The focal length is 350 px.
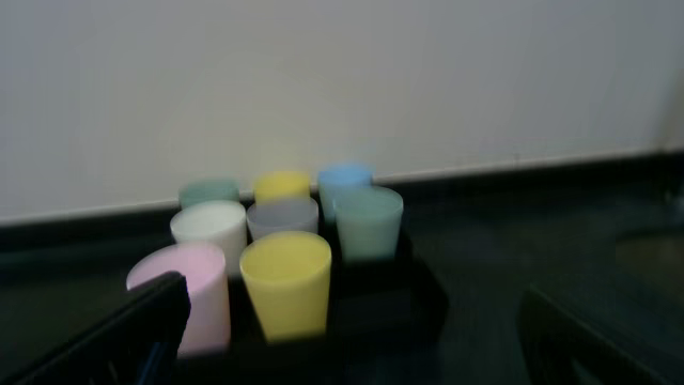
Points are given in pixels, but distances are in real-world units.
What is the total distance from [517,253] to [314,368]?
0.914ft

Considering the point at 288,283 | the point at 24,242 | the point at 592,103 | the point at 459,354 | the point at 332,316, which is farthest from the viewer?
the point at 592,103

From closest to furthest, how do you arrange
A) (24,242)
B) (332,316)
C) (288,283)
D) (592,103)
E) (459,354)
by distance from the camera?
(288,283)
(459,354)
(332,316)
(24,242)
(592,103)

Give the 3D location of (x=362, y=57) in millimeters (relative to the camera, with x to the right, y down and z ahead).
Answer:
(37, -176, 447)

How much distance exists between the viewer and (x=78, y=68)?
1.378 ft

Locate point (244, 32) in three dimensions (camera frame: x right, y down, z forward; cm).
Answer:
(-11.0, -19.5, 42.0)

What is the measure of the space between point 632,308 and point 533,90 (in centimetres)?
31.7

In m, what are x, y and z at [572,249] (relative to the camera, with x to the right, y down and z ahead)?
(0.289, 0.069, 0.417)

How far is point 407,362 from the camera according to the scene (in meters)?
0.290

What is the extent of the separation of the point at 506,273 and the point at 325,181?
237mm

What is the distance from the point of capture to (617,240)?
0.432 m

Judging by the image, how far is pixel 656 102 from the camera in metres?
0.552

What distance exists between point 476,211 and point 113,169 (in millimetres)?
516

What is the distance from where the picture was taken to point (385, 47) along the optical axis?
1.468 ft

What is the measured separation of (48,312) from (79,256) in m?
0.116

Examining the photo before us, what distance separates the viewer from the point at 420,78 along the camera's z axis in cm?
47.0

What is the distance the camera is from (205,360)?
26.7cm

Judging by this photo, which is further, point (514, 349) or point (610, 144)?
point (610, 144)

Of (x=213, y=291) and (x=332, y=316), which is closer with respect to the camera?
(x=213, y=291)

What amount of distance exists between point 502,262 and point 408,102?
24.0 cm

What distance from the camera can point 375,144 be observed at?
49.7 centimetres

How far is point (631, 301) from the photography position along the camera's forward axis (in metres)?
0.338

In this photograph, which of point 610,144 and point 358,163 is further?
point 610,144
